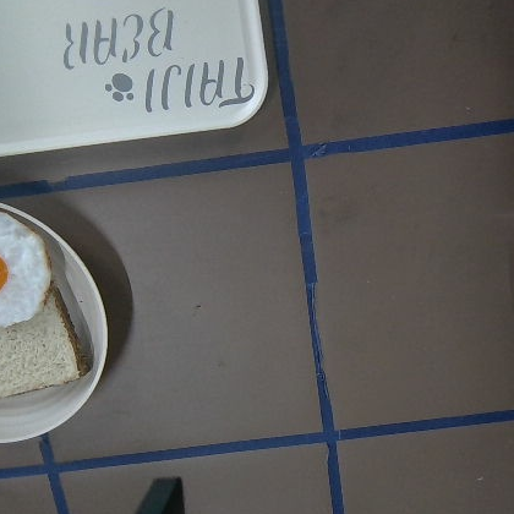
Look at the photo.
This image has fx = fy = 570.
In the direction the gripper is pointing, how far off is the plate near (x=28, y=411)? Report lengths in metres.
0.298m

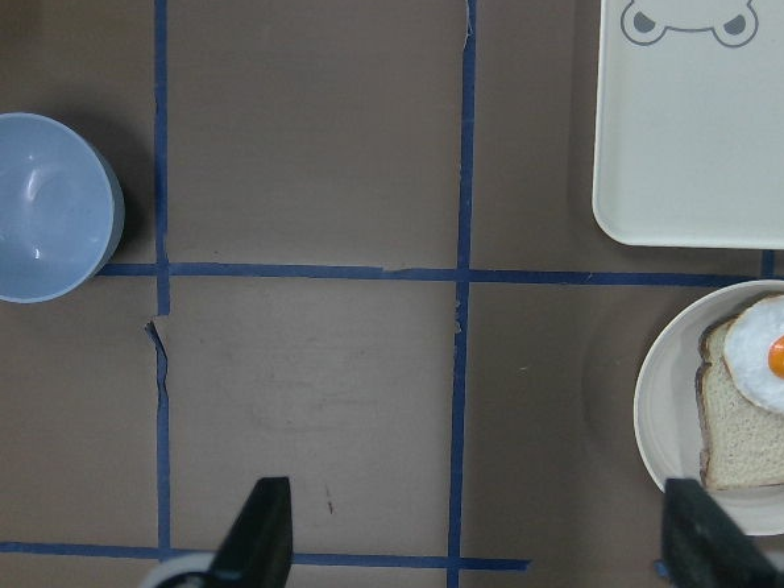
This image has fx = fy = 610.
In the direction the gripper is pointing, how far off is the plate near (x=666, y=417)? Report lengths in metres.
0.318m

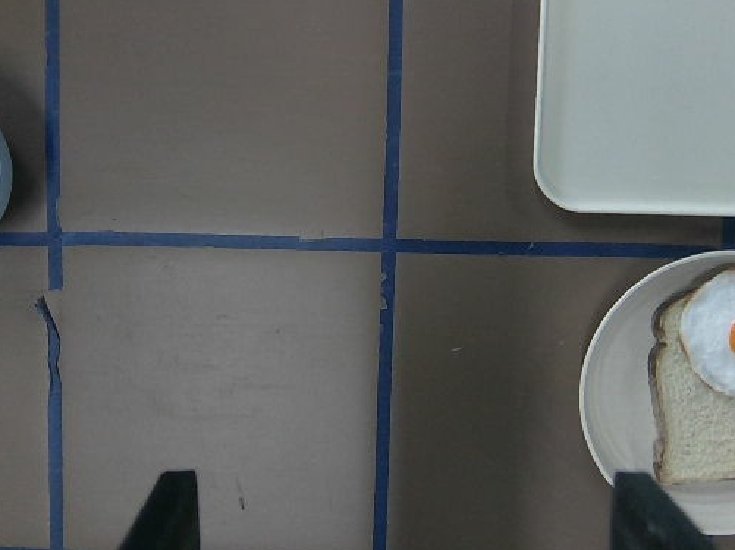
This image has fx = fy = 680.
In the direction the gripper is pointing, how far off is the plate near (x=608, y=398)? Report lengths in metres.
0.316m

